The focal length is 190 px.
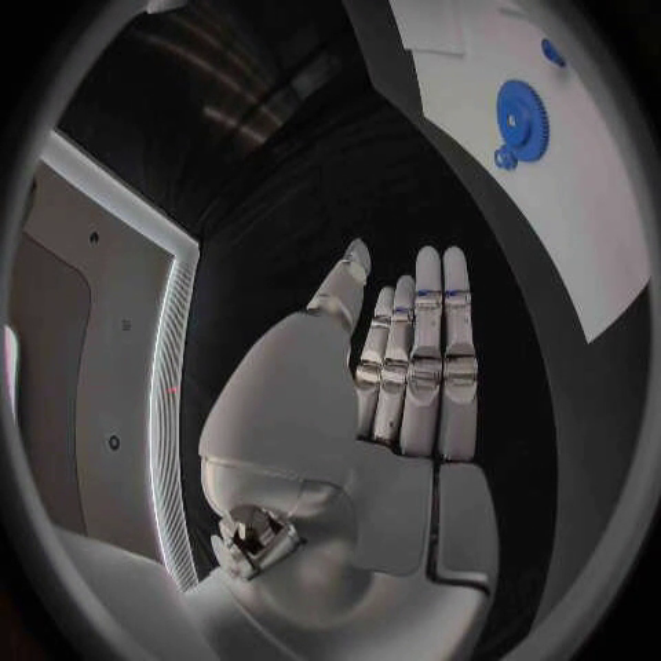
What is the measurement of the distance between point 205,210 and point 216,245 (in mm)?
307

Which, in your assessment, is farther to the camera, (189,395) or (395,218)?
(189,395)

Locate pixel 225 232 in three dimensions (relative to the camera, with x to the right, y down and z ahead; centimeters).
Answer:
(-83.6, -62.4, 123.1)

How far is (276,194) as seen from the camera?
1.010 meters

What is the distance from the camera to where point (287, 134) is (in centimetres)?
90.4

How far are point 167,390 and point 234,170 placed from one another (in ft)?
4.363

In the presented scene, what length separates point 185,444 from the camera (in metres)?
0.925

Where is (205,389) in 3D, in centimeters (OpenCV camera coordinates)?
(-73.9, 26.9, 91.9)

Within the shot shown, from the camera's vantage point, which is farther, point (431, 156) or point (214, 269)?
point (214, 269)

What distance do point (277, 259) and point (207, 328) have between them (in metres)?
0.631

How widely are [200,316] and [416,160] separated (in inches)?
58.76

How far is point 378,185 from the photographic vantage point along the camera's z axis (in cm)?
69.7

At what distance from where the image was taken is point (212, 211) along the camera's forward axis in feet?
4.077

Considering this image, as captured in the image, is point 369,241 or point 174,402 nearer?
point 369,241

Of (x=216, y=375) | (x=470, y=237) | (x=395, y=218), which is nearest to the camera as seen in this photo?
(x=470, y=237)

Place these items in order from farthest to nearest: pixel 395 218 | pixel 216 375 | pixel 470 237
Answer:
pixel 216 375 > pixel 395 218 > pixel 470 237

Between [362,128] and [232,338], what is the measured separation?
1.208m

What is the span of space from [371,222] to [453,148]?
1.640 feet

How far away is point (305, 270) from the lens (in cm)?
75.4

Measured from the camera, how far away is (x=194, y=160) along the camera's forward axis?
87.3cm

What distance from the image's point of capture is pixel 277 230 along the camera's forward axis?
0.907 meters

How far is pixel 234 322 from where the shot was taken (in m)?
0.903

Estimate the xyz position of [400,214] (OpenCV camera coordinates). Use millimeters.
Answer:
(258, -358, 623)
